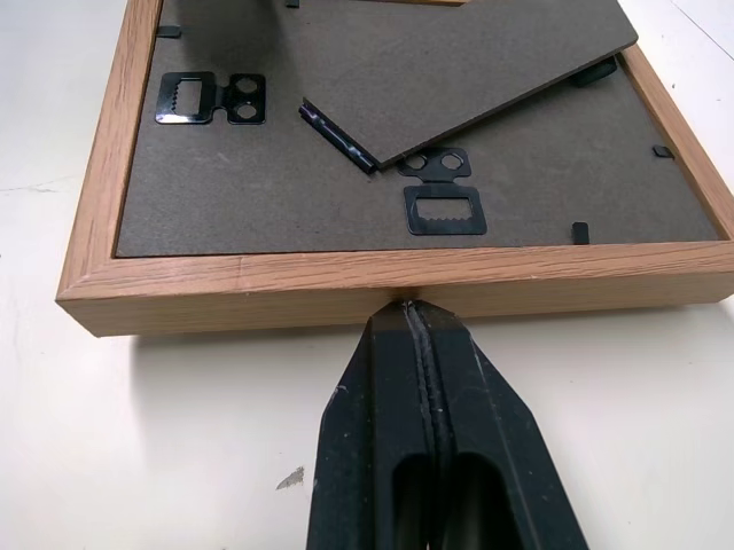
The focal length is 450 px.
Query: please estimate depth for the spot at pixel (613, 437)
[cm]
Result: 11.2
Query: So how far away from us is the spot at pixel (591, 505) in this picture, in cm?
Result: 10.4
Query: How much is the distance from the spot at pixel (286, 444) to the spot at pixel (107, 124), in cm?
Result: 8.6
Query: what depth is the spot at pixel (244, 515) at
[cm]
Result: 9.3
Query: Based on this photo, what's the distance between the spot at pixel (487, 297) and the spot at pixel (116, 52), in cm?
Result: 11.5
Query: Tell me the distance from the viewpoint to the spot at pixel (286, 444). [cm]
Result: 10.1
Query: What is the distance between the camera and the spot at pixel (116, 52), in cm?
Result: 11.9
